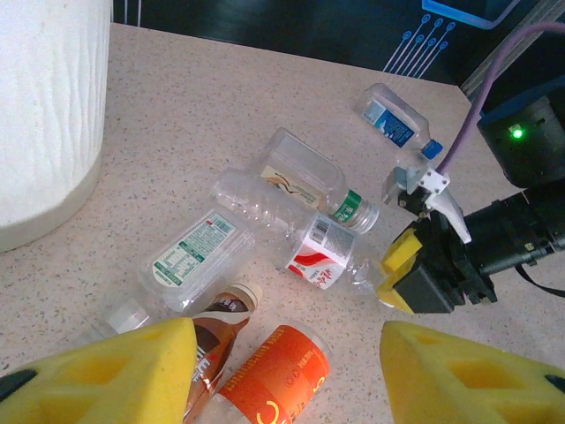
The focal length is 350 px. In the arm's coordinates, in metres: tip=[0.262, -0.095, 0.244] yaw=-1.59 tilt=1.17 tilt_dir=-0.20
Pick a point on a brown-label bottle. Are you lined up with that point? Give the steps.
Brown-label bottle: pixel (215, 332)
Going straight down, the gripper lands: below the image
Gap right in the image ~ 0.015 m
Gap up in the image ~ 0.059 m
Image right, in the arm's axes = (cos(yaw), sin(yaw)) = (cos(-1.59), sin(-1.59)) = (-0.019, -1.000)
Image up, in the arm's axes = (-sin(yaw), cos(yaw)) = (1.000, -0.019)
Move = gap right * image right + gap up * image up = 0.015 * (-0.019, -1.000) + 0.059 * (1.000, -0.019) = (0.059, -0.016) m
New position = tip + move = (0.262, -0.095) + (0.059, -0.016) = (0.321, -0.111) m
Distance to move = sqrt(0.059**2 + (-0.016)**2) = 0.061 m
Lined up (within 0.02 m)? 0.061 >= 0.02, so no
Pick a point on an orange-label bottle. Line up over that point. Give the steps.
Orange-label bottle: pixel (274, 375)
Going straight down, the gripper lands: below the image
Gap right in the image ~ 0.061 m
Gap up in the image ~ 0.030 m
Image right, in the arm's axes = (cos(yaw), sin(yaw)) = (cos(-1.59), sin(-1.59)) = (-0.019, -1.000)
Image up, in the arm's axes = (-sin(yaw), cos(yaw)) = (1.000, -0.019)
Move = gap right * image right + gap up * image up = 0.061 * (-0.019, -1.000) + 0.030 * (1.000, -0.019) = (0.029, -0.062) m
New position = tip + move = (0.262, -0.095) + (0.029, -0.062) = (0.291, -0.157) m
Distance to move = sqrt(0.029**2 + (-0.062)**2) = 0.068 m
Lined up before moving (within 0.02 m)? 0.068 >= 0.02, so no
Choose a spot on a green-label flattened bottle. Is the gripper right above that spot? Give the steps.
Green-label flattened bottle: pixel (191, 256)
Going straight down, the gripper lands: below the image
Gap right in the image ~ -0.016 m
Gap up in the image ~ 0.113 m
Image right, in the arm's axes = (cos(yaw), sin(yaw)) = (cos(-1.59), sin(-1.59)) = (-0.019, -1.000)
Image up, in the arm's axes = (-sin(yaw), cos(yaw)) = (1.000, -0.019)
Move = gap right * image right + gap up * image up = -0.016 * (-0.019, -1.000) + 0.113 * (1.000, -0.019) = (0.113, 0.014) m
New position = tip + move = (0.262, -0.095) + (0.113, 0.014) = (0.375, -0.081) m
Distance to move = sqrt(0.113**2 + 0.014**2) = 0.114 m
Lined up (within 0.02 m)? 0.114 >= 0.02, so no
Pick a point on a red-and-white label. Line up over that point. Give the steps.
Red-and-white label: pixel (322, 256)
Going straight down, the gripper lands: below the image
Gap right in the image ~ 0.107 m
Gap up in the image ~ 0.143 m
Image right, in the arm's axes = (cos(yaw), sin(yaw)) = (cos(-1.59), sin(-1.59)) = (-0.019, -1.000)
Image up, in the arm's axes = (-sin(yaw), cos(yaw)) = (1.000, -0.019)
Move = gap right * image right + gap up * image up = 0.107 * (-0.019, -1.000) + 0.143 * (1.000, -0.019) = (0.141, -0.110) m
New position = tip + move = (0.262, -0.095) + (0.141, -0.110) = (0.403, -0.205) m
Distance to move = sqrt(0.141**2 + (-0.110)**2) = 0.179 m
Lined up before moving (within 0.02 m)? 0.179 >= 0.02, so no
